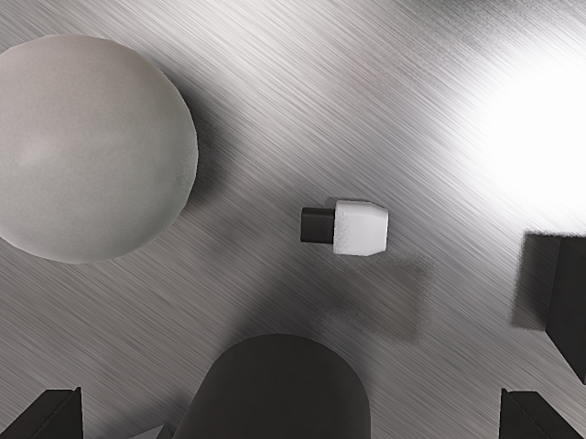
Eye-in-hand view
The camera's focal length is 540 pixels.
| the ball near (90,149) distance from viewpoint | 13.0 cm |
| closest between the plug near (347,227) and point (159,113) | point (159,113) |
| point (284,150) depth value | 18.7 cm |
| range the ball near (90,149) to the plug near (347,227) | 8.6 cm |
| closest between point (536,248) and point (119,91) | point (119,91) |
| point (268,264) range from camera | 19.8 cm |
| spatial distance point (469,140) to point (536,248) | 4.4 cm |
